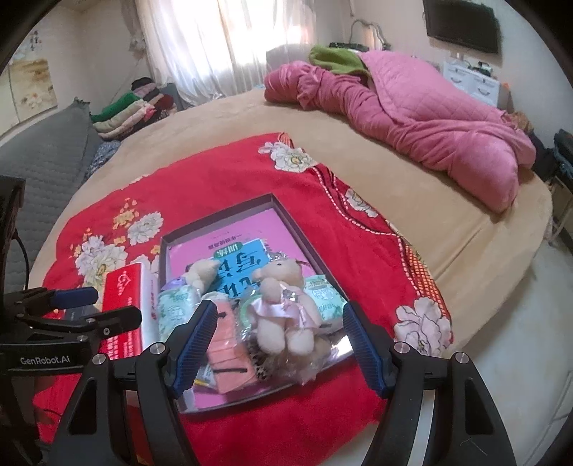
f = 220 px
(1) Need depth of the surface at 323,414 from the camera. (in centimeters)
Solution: 18.8 centimeters
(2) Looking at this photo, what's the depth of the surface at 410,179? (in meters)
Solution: 0.433 meters
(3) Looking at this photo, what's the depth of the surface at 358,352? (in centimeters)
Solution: 9.1 centimeters
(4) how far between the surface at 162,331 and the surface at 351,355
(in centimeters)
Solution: 20.5 centimeters
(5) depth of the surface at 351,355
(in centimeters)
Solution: 20.4 centimeters
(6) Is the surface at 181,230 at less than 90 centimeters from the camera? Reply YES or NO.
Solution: YES
